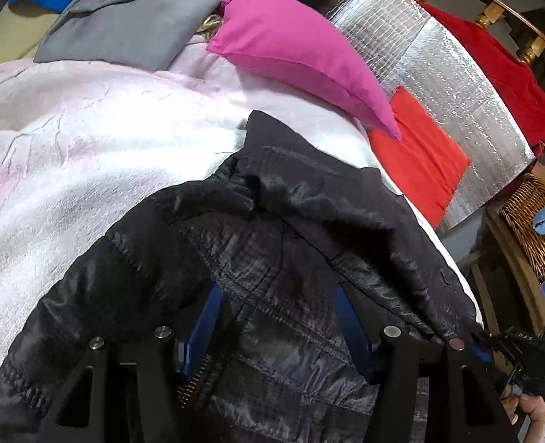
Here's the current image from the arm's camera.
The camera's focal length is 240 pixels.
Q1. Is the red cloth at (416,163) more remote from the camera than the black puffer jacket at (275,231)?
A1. yes

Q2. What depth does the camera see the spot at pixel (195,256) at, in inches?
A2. Estimated at 5.3 in.

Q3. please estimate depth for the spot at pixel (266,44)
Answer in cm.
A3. Somewhere near 26.6 cm.

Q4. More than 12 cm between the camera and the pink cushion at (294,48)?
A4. yes

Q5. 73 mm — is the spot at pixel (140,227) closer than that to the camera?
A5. no

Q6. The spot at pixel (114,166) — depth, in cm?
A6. It's 16.3 cm away.

